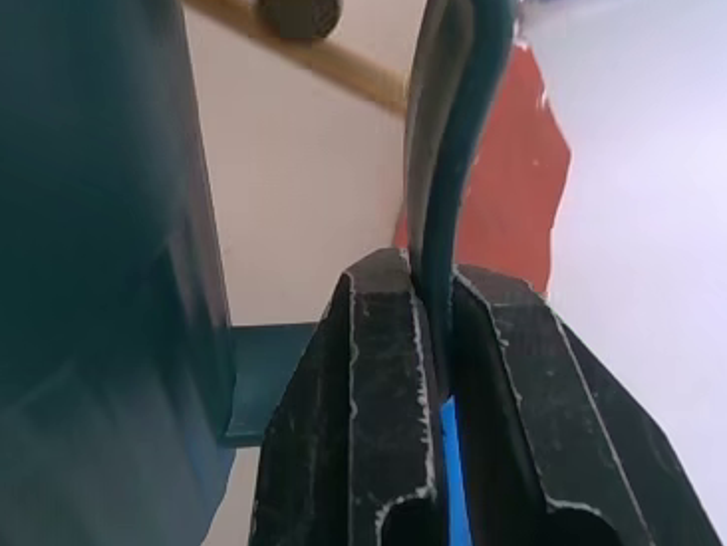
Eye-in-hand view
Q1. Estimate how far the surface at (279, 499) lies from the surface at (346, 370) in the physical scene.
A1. 13 mm

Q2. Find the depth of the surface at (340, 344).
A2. 73 mm

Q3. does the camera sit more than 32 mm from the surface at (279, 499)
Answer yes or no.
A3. Yes

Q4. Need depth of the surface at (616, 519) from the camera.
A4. 61 mm

